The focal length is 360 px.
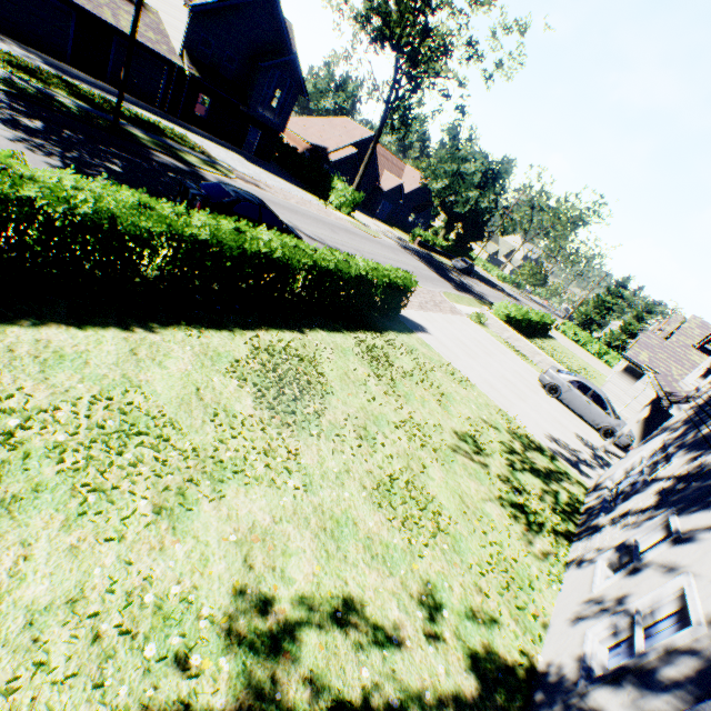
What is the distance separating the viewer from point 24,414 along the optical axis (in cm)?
430

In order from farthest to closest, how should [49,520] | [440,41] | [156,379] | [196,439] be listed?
[440,41] > [156,379] > [196,439] > [49,520]

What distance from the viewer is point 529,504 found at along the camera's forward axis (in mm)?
8711

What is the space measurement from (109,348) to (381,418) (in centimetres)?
557

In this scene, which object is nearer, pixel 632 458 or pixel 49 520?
pixel 49 520

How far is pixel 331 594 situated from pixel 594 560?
5.23 m

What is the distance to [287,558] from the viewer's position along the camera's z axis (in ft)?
15.1

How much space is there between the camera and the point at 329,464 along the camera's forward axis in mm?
6316

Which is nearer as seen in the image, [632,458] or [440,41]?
[632,458]

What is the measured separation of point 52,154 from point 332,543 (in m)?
13.7

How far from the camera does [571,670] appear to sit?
4504mm

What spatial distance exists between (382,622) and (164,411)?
4.24m

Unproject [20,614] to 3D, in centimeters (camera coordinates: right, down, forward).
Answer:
(-285, 221, 303)

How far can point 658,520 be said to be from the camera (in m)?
5.83

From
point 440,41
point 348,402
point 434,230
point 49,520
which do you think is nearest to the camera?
point 49,520

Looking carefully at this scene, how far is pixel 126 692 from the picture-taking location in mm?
2982

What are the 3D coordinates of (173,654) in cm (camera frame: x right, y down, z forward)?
(-169, 279, 332)

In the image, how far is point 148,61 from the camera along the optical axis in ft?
82.3

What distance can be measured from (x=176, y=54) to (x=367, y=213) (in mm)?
24633

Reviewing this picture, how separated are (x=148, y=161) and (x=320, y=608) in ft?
58.8

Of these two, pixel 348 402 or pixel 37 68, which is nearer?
pixel 348 402

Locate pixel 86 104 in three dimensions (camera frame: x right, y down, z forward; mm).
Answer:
(-12942, -12035, 17078)

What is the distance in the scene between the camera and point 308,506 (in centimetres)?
539
